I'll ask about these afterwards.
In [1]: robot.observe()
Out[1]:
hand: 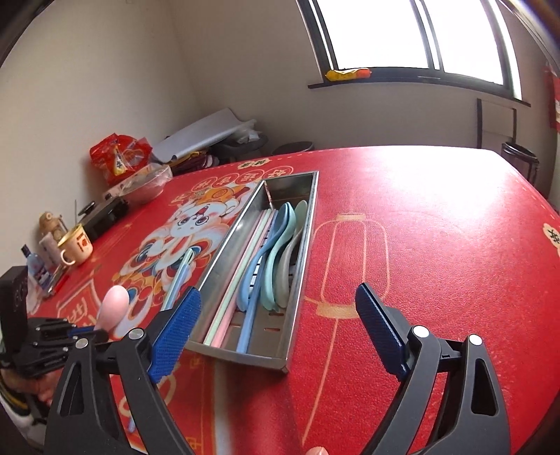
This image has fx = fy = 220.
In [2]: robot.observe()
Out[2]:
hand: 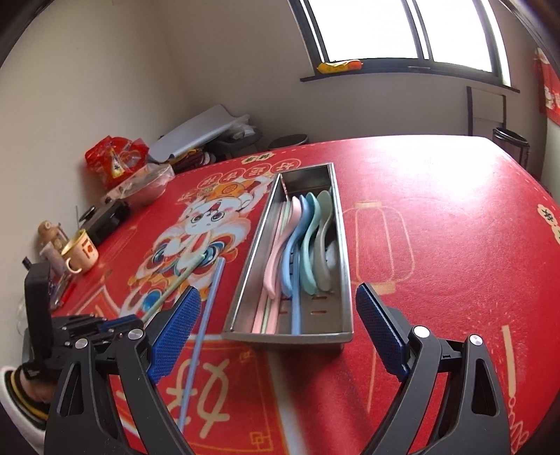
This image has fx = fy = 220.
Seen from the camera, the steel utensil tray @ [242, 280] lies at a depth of 7.5 inches.
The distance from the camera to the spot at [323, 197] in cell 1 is 13.1 inches.
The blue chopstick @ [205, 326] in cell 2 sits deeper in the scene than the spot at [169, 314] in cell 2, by 4.7 inches.
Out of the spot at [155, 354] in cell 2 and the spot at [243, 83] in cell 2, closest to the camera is the spot at [155, 354] in cell 2.
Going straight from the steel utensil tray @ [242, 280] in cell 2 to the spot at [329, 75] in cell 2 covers 47.6 inches.
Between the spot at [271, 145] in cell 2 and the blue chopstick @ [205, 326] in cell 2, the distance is 43.7 inches.
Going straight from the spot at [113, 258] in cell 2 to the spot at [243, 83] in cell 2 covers 47.2 inches.
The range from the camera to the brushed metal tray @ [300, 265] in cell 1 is 6.8 inches.
